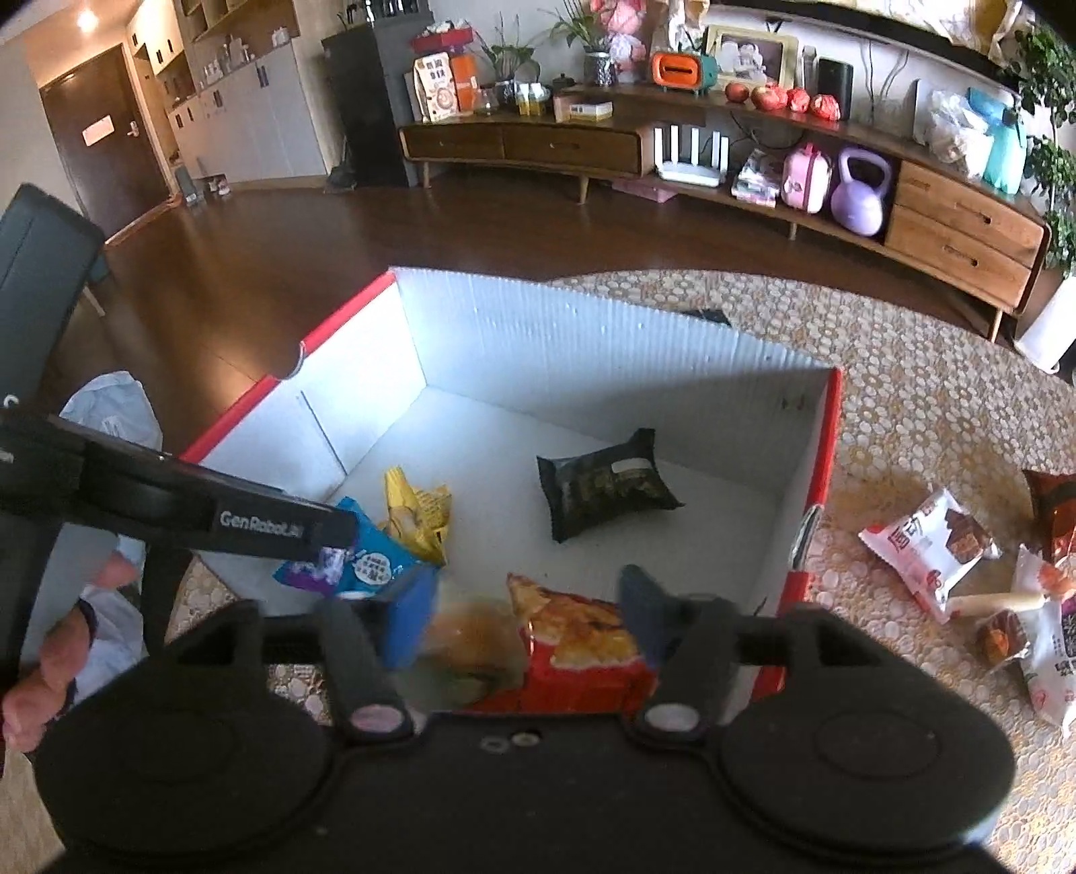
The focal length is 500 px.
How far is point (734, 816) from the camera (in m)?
0.039
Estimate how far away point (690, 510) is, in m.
0.283
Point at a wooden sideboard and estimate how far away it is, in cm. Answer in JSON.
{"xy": [740, 169], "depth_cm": 137.8}
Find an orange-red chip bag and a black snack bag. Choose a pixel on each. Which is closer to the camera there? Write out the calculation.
Orange-red chip bag: pixel (579, 653), depth ≈ 17.7 cm
Black snack bag: pixel (602, 488), depth ≈ 27.1 cm
Compare the depths: 17.7 < 27.1
Closer: orange-red chip bag
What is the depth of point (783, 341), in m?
0.382
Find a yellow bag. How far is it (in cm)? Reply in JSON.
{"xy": [414, 508], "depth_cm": 26.7}
